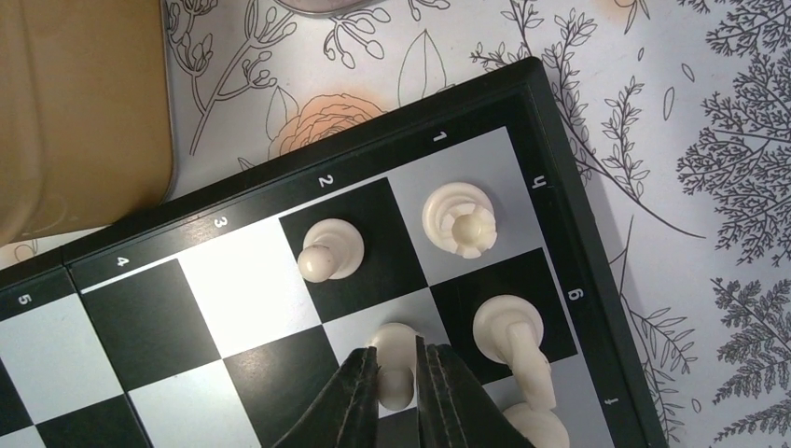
cream-white pawn visible? (Y/N)
Answer:
Y
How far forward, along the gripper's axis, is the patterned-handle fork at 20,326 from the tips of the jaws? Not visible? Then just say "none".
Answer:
none
I need to center on the knight at 516,341. Shift left or right? Not visible? Then just say "none".
Answer:
right
